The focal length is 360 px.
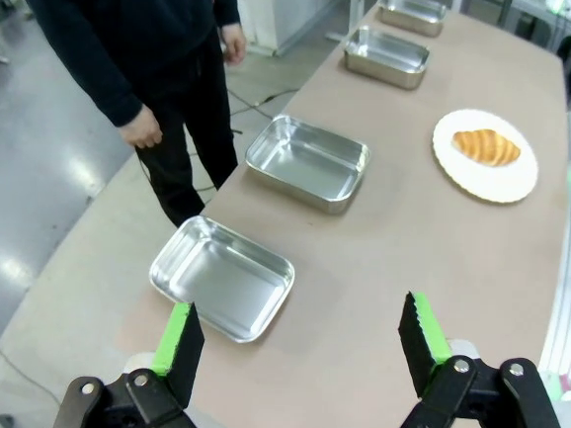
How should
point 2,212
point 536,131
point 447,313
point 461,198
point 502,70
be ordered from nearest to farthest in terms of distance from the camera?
point 447,313 < point 461,198 < point 536,131 < point 502,70 < point 2,212

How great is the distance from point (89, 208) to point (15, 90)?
6.242ft

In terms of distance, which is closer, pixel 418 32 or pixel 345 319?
pixel 345 319

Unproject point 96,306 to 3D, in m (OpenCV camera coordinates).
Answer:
(-0.854, 0.422, 1.432)

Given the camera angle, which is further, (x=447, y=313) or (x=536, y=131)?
(x=536, y=131)

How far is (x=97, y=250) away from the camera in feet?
5.19

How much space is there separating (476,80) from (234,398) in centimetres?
82.3

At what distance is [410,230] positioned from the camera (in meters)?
0.55

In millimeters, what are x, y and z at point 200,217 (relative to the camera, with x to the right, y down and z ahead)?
(-124, 6, 510)

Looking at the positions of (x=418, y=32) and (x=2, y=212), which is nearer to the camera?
(x=418, y=32)

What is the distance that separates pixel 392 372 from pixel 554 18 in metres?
1.87

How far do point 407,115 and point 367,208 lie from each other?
0.798ft

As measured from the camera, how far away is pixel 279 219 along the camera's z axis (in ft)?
1.87

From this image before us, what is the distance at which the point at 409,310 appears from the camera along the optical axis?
0.13m

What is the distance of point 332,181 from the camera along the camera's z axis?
23.61 inches

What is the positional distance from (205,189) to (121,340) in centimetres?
132.1

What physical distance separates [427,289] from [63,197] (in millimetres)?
1949

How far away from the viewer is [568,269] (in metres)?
0.63

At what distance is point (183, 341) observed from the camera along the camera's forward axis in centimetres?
11.5

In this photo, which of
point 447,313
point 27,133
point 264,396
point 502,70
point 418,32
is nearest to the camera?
point 264,396

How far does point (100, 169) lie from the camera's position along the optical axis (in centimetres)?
184.7

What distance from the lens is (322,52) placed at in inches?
86.84

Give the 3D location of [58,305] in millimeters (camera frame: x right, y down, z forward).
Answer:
(-1079, 441, 1436)
